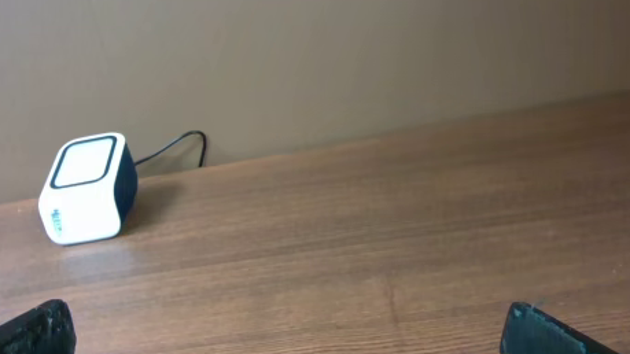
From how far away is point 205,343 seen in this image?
1.126 ft

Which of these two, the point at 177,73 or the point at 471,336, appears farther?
the point at 177,73

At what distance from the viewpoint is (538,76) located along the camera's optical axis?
0.624 meters

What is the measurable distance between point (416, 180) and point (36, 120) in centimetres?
51.6

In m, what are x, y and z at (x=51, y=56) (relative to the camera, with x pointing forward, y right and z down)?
(0.555, -0.346, -0.157)

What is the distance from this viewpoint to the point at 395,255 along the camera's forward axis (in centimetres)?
40.4

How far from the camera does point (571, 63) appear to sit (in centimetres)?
61.9

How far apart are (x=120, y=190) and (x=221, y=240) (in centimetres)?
14.4

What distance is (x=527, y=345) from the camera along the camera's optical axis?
0.089 meters

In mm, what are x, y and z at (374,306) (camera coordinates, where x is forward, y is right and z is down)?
(354, 45, 101)

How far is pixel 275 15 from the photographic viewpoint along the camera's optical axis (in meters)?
0.555

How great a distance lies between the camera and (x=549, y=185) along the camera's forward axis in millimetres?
465

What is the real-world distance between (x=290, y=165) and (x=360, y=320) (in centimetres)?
29.1

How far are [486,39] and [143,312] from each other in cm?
52.4

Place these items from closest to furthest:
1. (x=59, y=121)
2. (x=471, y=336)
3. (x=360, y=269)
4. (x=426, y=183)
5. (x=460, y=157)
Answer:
(x=471, y=336)
(x=360, y=269)
(x=426, y=183)
(x=460, y=157)
(x=59, y=121)

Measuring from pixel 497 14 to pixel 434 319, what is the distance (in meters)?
0.424

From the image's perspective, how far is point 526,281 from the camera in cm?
35.4

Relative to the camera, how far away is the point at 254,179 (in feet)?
1.892

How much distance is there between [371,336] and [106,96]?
47.2 centimetres

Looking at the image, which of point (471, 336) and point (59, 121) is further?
point (59, 121)

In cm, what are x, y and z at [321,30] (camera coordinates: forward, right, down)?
(57.0, 0.8, -18.9)

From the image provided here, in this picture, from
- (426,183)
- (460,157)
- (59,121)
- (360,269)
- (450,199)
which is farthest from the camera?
(59,121)

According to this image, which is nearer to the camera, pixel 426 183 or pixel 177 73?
pixel 426 183
